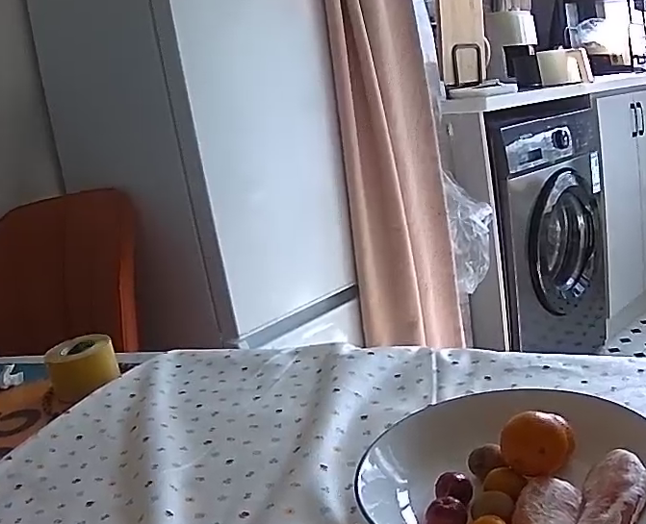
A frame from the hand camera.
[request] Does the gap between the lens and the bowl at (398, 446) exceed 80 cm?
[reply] No.
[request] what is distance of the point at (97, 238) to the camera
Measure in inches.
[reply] 53.1 in.
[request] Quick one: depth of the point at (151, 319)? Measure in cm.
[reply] 142.0 cm.
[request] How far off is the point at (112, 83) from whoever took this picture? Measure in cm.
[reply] 132.2 cm.
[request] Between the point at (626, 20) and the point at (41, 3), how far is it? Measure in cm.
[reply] 217.9 cm.
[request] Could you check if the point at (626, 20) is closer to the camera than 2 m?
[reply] No.
